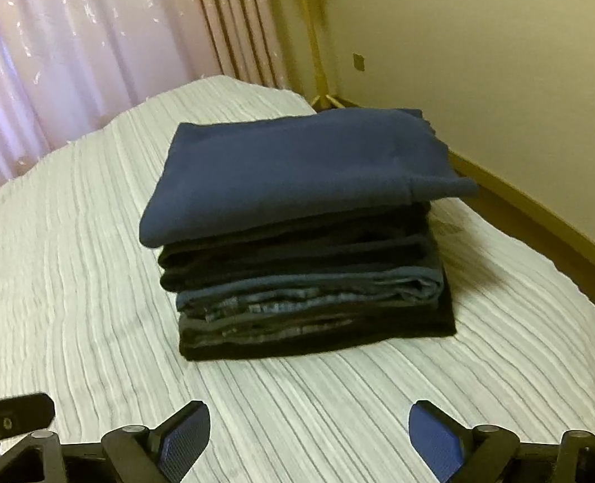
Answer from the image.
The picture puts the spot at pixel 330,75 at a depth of 2.09 m.
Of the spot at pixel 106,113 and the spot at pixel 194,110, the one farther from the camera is the spot at pixel 106,113.
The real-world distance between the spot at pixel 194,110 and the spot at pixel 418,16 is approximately 0.94 m.
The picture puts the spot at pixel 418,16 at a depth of 1.40 m.
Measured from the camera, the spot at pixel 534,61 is 1.06 m away.
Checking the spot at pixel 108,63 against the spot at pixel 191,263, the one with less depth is the spot at pixel 191,263.
